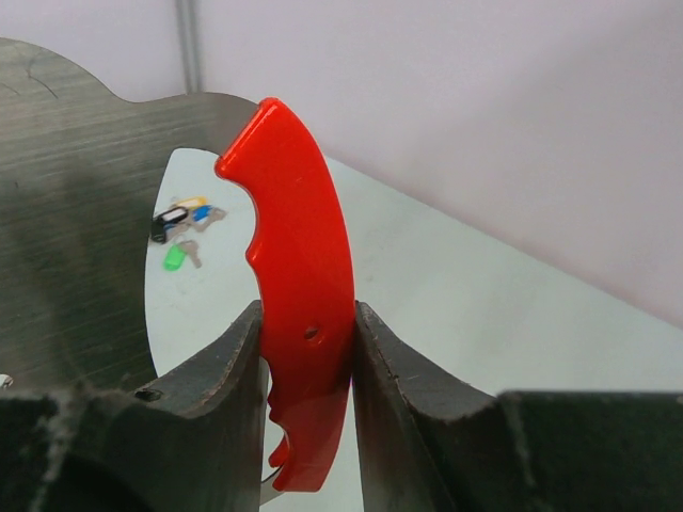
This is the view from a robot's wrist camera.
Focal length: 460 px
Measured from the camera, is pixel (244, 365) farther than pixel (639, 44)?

no

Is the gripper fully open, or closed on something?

The gripper is closed on the red handle.

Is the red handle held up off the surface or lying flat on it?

The red handle is held up, roughly upright, between the gripper's fingers.

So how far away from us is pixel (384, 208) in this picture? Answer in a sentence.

Its depth is about 71.4 cm.

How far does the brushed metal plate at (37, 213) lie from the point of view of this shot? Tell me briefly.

Roughly 9.3 cm.

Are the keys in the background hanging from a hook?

No, the keys are lying on the pale surface.

